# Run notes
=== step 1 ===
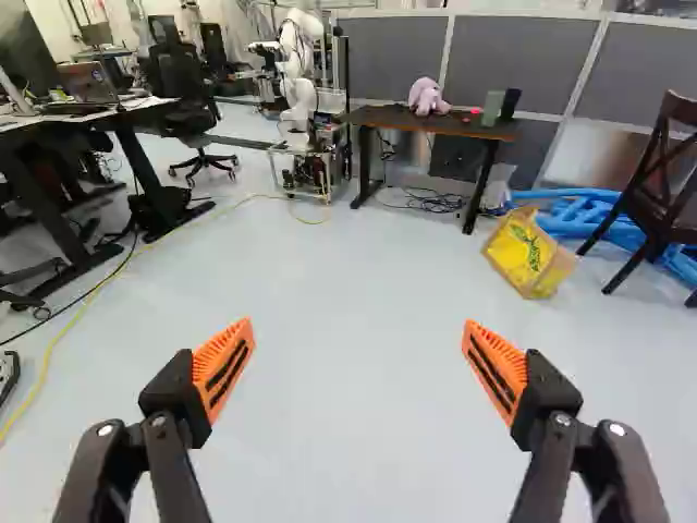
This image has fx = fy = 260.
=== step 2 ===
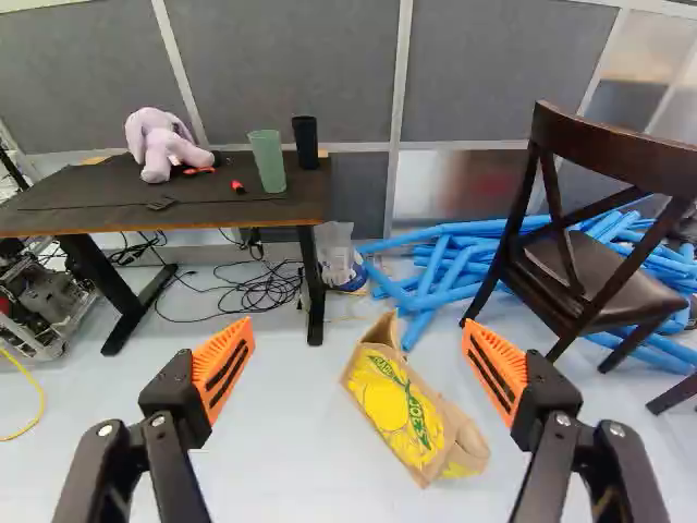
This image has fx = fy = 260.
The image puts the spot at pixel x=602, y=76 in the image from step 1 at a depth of 1480 millimeters.
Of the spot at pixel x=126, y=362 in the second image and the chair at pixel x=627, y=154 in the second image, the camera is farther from the spot at pixel x=126, y=362 in the second image.
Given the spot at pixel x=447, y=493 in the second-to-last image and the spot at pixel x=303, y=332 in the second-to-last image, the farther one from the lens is the spot at pixel x=303, y=332 in the second-to-last image.
